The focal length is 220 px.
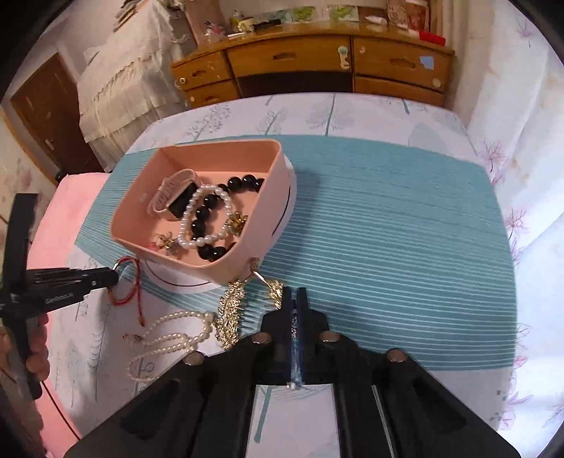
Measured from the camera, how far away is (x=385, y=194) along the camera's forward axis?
0.185 metres

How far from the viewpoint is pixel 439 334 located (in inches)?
4.82

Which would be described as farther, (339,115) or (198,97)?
(198,97)

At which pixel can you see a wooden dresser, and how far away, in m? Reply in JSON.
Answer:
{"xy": [317, 67], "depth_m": 0.583}

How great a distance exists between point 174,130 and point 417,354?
0.488 m

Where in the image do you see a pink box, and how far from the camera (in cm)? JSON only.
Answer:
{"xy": [268, 197], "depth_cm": 15.8}

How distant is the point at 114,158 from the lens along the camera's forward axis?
4.269 ft

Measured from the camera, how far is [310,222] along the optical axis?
0.606ft

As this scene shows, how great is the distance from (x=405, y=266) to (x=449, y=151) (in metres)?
0.177

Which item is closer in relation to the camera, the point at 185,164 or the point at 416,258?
the point at 416,258

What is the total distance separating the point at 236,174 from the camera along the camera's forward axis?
226 millimetres

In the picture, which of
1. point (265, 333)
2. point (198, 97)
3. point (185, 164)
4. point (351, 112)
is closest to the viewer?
point (265, 333)

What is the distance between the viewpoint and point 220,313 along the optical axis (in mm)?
157

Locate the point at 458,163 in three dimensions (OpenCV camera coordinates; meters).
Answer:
(0.200, -0.095, 0.188)

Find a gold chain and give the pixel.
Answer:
[233,307]

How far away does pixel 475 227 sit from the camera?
0.498 ft

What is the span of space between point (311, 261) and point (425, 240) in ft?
0.328

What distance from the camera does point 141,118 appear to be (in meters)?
0.882

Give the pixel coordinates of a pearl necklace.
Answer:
(169, 335)

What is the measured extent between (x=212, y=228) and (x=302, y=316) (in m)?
0.139

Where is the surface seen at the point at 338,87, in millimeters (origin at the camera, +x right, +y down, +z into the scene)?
(173, -578, 639)
